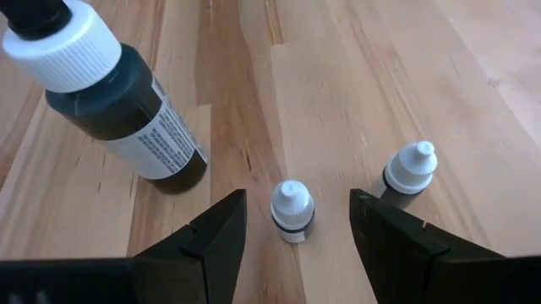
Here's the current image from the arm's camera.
Prompt: A horizontal scan of the image sees the small white-capped bottle at <292, 205> before the white cap at <70, 58>. At which edge, right or left, does the scan finish?
Response: left

Prompt: If this photo were turned upside down, which would then appear higher in it: the small white-capped bottle at <292, 205> or the white cap at <70, 58>?
Response: the small white-capped bottle

Prompt: If a robot used the small white-capped bottle at <292, 205>'s position as its estimate of where the white cap at <70, 58> is, which way would that estimate be off in the image, left or right?
Response: right

